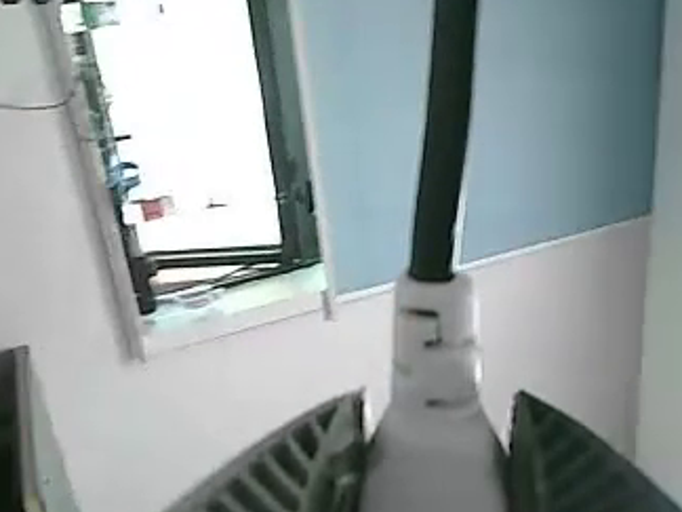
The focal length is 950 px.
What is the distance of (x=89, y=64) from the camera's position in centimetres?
206.6

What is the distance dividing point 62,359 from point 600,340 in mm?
1380

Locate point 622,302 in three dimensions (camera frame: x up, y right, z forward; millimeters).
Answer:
(-128, 769, 2541)

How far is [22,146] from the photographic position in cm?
197.7

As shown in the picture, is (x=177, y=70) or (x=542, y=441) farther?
(x=177, y=70)

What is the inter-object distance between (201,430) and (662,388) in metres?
1.239

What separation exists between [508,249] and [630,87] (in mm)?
483

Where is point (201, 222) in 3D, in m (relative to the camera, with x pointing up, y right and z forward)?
(0.081, -0.329, 2.305)

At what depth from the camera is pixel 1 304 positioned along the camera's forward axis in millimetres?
2105

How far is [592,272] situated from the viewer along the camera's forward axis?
8.091ft

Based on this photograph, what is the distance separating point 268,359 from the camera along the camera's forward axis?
237.5cm

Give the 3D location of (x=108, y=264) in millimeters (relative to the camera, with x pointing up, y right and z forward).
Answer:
(-17, -497, 2127)

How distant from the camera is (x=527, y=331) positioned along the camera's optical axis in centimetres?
247.2

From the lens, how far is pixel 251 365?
7.766ft

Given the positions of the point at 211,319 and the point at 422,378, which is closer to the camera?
the point at 422,378

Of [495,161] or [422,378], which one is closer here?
[422,378]

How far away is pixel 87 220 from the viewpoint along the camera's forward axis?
2.082 m

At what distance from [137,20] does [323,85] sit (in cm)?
45.4

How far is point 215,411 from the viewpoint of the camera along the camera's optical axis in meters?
2.393

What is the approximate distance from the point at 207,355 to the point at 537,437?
88.45 inches

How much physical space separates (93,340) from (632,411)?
1.510m
